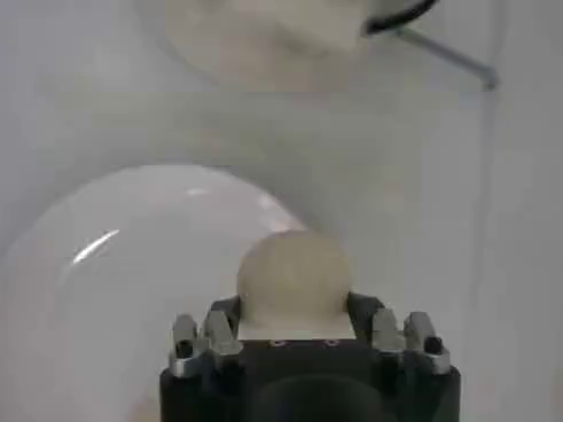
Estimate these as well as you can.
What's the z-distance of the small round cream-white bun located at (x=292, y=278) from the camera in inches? approximately 7.6 inches
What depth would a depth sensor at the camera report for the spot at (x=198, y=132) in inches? approximately 14.9 inches
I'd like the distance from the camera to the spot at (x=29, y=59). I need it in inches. approximately 13.0 inches
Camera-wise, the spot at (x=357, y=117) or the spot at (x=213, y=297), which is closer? the spot at (x=213, y=297)
